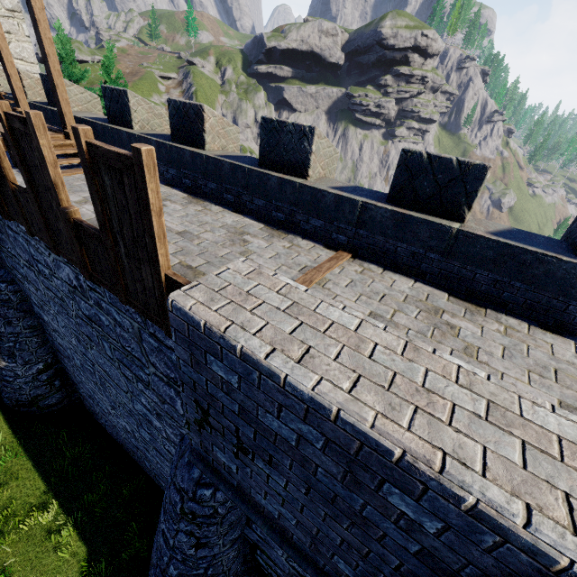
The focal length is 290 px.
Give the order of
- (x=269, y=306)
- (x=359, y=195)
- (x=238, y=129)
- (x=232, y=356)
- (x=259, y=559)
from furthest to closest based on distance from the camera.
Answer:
(x=238, y=129), (x=259, y=559), (x=359, y=195), (x=269, y=306), (x=232, y=356)

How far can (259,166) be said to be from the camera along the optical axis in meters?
6.44

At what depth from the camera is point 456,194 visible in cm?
461

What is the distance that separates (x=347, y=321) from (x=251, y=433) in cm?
130

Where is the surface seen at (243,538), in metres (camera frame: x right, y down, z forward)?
(-0.90, 5.03, 5.80)

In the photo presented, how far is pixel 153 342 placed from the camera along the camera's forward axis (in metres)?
4.27

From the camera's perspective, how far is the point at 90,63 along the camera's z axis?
59.3 metres

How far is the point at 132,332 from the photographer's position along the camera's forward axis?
4.62 meters

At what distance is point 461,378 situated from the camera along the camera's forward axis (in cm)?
202

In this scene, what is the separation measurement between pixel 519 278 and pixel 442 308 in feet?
3.92

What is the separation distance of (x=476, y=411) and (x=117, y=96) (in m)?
10.7

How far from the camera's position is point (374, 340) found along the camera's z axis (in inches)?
88.3

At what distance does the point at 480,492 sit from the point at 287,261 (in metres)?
4.13

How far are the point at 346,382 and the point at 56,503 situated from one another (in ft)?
35.0

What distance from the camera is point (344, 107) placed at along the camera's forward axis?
251ft

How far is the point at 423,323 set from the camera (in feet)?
13.6

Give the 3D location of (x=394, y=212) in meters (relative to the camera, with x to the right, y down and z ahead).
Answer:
(1.82, -1.31, 4.97)

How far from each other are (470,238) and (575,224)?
1801 millimetres

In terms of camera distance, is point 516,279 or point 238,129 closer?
point 516,279

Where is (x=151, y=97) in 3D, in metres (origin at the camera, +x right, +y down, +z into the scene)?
(-26.96, -37.63, 56.94)

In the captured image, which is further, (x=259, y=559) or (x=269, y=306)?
(x=259, y=559)

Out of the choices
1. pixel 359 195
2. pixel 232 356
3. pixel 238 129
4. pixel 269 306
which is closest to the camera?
pixel 232 356

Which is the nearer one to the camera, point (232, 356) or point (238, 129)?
point (232, 356)
